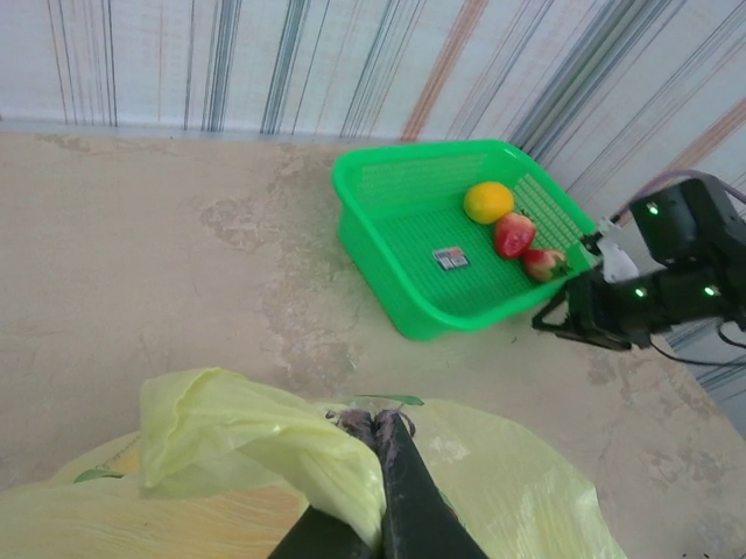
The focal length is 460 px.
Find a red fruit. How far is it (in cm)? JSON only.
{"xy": [514, 230], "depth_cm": 66.7}
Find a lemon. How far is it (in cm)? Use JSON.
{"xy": [487, 200], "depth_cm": 68.0}
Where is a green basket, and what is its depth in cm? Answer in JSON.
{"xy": [402, 192], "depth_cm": 63.9}
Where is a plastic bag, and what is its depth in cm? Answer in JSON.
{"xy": [521, 501], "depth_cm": 27.0}
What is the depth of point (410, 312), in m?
0.489
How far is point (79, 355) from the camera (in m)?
0.393
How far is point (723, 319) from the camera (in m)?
0.393
